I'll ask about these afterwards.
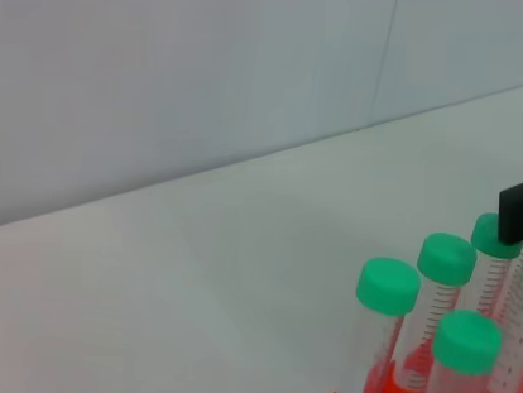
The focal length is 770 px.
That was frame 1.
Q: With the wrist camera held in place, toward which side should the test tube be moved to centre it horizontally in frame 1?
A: Left.
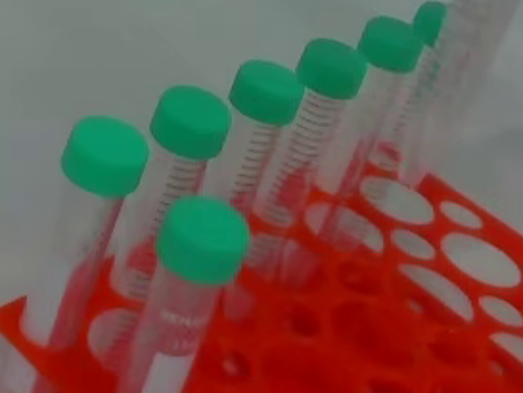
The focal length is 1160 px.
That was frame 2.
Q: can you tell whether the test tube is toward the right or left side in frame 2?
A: Left.
